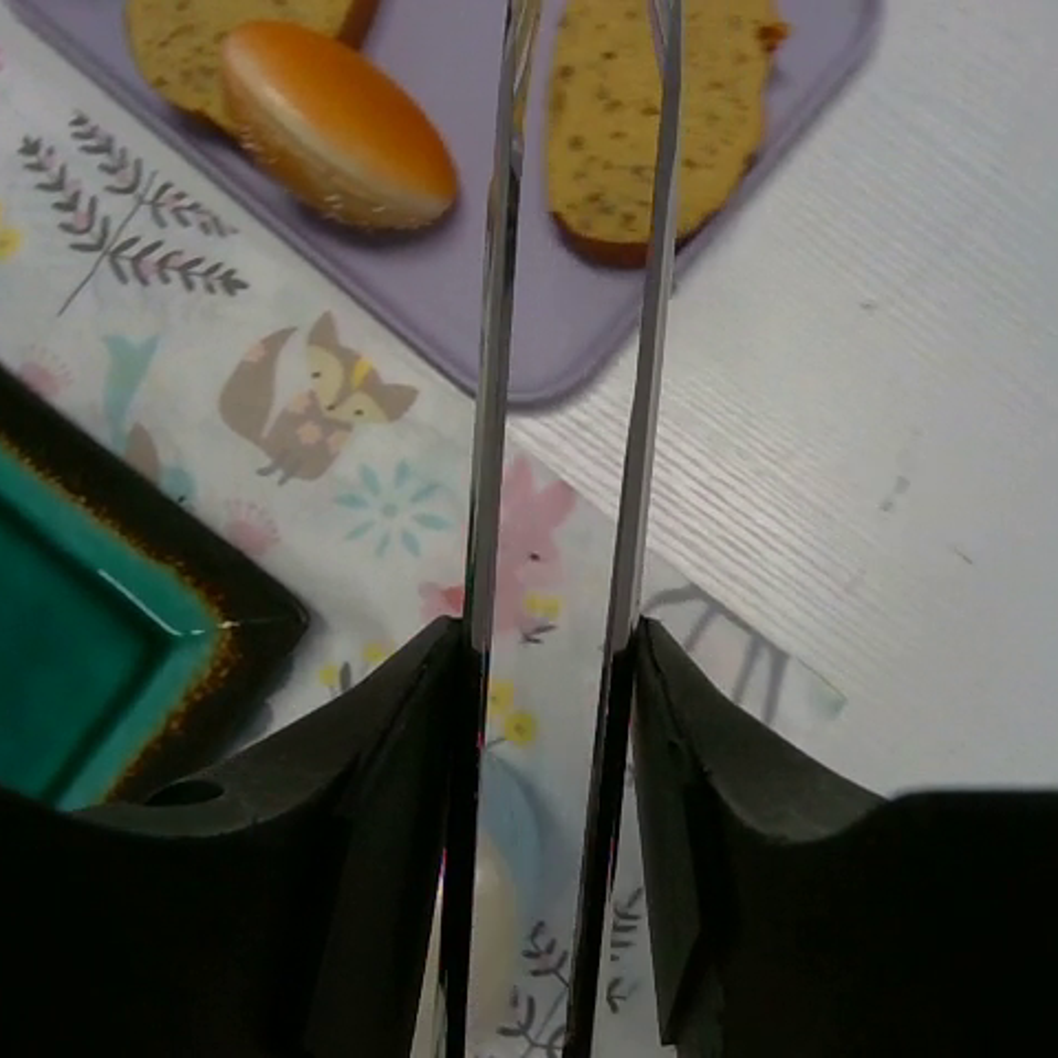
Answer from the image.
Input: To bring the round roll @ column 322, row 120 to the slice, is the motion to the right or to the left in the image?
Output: right
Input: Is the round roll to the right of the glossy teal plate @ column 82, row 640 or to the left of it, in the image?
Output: right
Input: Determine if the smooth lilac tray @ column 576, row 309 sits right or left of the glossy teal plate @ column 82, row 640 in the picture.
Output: right
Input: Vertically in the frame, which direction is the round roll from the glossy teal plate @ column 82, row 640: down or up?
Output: up
